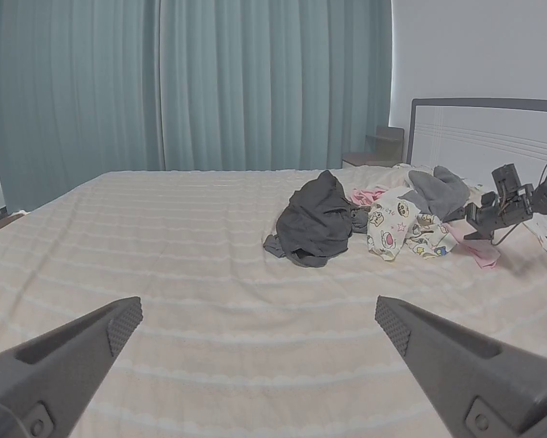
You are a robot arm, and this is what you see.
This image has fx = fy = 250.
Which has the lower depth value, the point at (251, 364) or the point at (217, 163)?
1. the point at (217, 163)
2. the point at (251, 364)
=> 2. the point at (251, 364)
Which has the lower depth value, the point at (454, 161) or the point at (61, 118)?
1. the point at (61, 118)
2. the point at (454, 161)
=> 2. the point at (454, 161)
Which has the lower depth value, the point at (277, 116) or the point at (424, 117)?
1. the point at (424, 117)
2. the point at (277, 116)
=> 1. the point at (424, 117)
